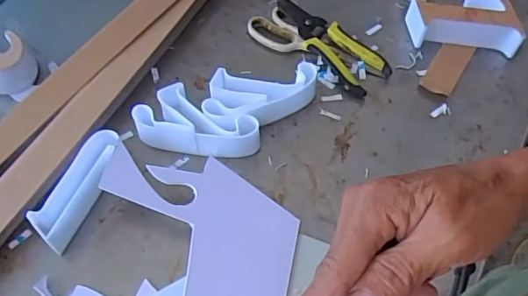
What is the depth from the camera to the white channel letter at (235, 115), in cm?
58.2
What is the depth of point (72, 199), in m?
0.507
